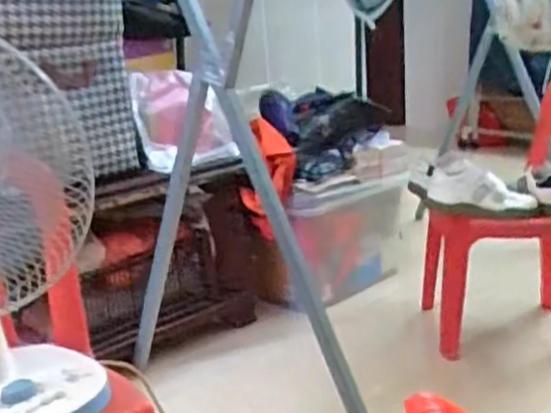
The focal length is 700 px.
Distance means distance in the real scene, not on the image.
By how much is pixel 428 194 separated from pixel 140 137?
641mm

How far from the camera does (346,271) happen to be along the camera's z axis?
187.1 centimetres

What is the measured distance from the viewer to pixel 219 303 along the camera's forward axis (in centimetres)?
182.7

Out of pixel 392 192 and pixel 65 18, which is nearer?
pixel 65 18

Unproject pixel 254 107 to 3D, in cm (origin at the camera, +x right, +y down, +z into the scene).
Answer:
(-7.2, -33.9, 240.8)

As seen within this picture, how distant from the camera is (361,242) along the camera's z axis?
1.852 meters

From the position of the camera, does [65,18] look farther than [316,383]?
No

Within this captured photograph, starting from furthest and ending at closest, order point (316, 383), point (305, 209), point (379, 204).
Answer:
1. point (379, 204)
2. point (305, 209)
3. point (316, 383)

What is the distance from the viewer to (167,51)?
66.12 inches

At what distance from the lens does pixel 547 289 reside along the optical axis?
1820 millimetres

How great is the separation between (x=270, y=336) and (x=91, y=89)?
2.422 feet

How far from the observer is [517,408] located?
4.748ft

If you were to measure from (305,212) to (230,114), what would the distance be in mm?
397

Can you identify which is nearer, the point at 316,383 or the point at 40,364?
the point at 40,364

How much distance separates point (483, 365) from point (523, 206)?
39.0cm

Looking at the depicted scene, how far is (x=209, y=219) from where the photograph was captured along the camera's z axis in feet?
5.634

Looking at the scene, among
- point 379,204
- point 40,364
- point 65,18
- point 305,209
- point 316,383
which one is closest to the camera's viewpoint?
point 40,364

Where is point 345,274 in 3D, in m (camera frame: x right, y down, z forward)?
(0.188, 0.182, 1.876)

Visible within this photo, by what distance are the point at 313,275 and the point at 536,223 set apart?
590 mm

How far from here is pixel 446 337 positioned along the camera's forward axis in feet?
5.324

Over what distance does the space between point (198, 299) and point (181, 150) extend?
0.434 m

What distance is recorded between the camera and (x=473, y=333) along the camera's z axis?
5.650ft

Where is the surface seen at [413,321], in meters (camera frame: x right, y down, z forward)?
(0.354, 0.294, 1.802)
